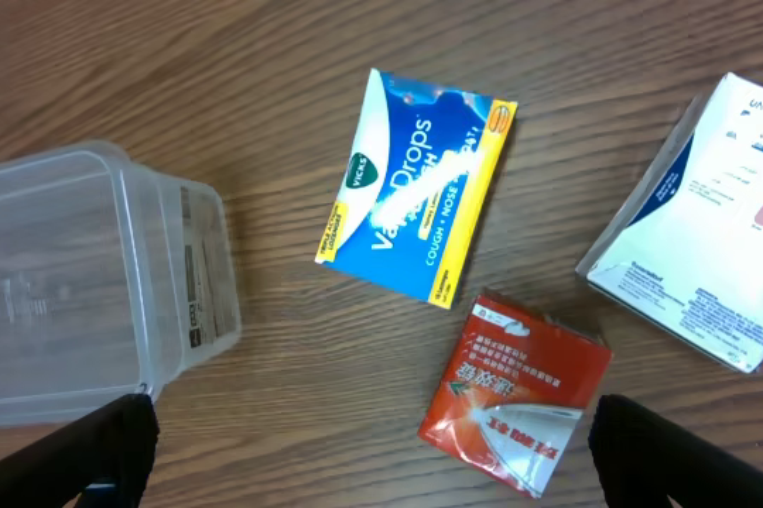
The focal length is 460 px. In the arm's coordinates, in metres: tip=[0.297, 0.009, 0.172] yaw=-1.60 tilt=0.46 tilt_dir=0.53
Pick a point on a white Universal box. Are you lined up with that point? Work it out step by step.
White Universal box: pixel (705, 254)
Going straight down, the gripper lands at: (442, 305)
Offset right in the image ≈ 0.118 m
Offset up in the image ≈ 0.030 m
Image right, in the arm's axes = (cos(yaw), sin(yaw)) = (cos(-1.60), sin(-1.60)) = (-0.029, -1.000)
Image up, in the arm's axes = (-sin(yaw), cos(yaw)) = (1.000, -0.029)
Move = offset right × image right + offset up × image up = 0.118 × (-0.029, -1.000) + 0.030 × (1.000, -0.029) = (0.027, -0.119) m
New position = tip + move = (0.297, 0.009) + (0.027, -0.119) = (0.324, -0.110) m
Distance to move = √(0.027² + (-0.119)²) = 0.122 m
Lined up (within 0.02 m)? 0.122 ≥ 0.02, so no
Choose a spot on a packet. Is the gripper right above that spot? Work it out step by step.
Packet: pixel (527, 367)
Going straight down, the gripper lands at: (442, 305)
Offset right in the image ≈ 0.044 m
Offset up in the image ≈ -0.030 m
Image right, in the arm's axes = (cos(yaw), sin(yaw)) = (cos(-1.60), sin(-1.60)) = (-0.029, -1.000)
Image up, in the arm's axes = (-sin(yaw), cos(yaw)) = (1.000, -0.029)
Move = offset right × image right + offset up × image up = 0.044 × (-0.029, -1.000) + (-0.030) × (1.000, -0.029) = (-0.031, -0.043) m
New position = tip + move = (0.297, 0.009) + (-0.031, -0.043) = (0.266, -0.034) m
Distance to move = √((-0.031)² + (-0.043)²) = 0.053 m
Lined up (within 0.02 m)? 0.053 ≥ 0.02, so no
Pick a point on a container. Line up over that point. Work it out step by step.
Container: pixel (81, 305)
Going straight down, the gripper lands at: (442, 305)
Offset right in the image ≈ -0.277 m
Offset up in the image ≈ -0.020 m
Image right, in the arm's axes = (cos(yaw), sin(yaw)) = (cos(-1.60), sin(-1.60)) = (-0.029, -1.000)
Image up, in the arm's axes = (-sin(yaw), cos(yaw)) = (1.000, -0.029)
Move = offset right × image right + offset up × image up = -0.277 × (-0.029, -1.000) + (-0.020) × (1.000, -0.029) = (-0.012, 0.278) m
New position = tip + move = (0.297, 0.009) + (-0.012, 0.278) = (0.285, 0.287) m
Distance to move = √((-0.012)² + 0.278²) = 0.278 m
Lined up to begin with (within 0.02 m)? 0.278 ≥ 0.02, so no
